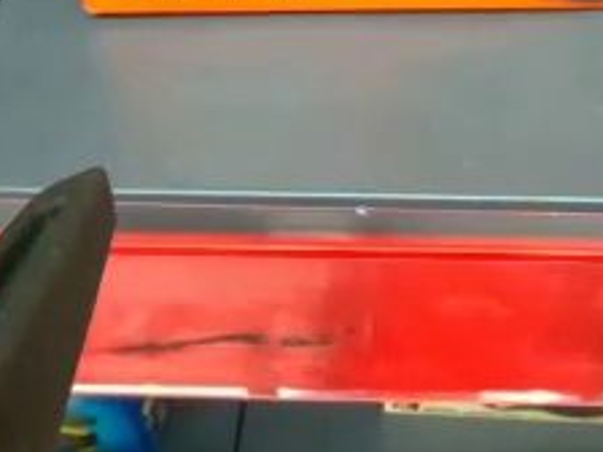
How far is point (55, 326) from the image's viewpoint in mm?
103

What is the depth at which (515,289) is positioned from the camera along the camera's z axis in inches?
7.48

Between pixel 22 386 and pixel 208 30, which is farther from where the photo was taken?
pixel 208 30

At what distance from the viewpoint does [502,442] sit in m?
0.575

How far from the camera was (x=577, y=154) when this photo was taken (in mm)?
197

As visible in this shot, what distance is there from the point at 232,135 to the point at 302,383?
0.198 feet

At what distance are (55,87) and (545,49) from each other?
12.3cm

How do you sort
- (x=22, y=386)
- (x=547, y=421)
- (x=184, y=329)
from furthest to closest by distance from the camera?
(x=547, y=421) > (x=184, y=329) > (x=22, y=386)

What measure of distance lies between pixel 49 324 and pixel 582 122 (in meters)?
0.143

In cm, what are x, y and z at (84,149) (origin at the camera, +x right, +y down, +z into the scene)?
(-4.9, -1.8, 21.0)

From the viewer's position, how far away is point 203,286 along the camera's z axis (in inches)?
7.82

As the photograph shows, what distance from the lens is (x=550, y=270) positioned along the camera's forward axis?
0.612ft

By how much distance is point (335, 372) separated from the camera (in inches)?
8.12

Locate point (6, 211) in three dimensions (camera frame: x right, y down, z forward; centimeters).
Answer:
(-6.5, -0.3, 20.5)

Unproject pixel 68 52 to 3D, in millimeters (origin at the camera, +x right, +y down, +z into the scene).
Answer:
(-58, -44, 232)

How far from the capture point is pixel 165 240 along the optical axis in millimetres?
197

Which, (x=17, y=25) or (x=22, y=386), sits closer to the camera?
(x=22, y=386)

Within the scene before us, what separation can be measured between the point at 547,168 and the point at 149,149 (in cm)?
9.1

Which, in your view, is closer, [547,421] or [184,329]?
[184,329]

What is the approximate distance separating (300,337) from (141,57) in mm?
83

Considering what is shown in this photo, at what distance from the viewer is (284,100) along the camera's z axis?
8.48 inches

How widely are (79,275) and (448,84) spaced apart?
0.128m

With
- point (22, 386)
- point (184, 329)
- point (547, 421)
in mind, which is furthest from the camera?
point (547, 421)
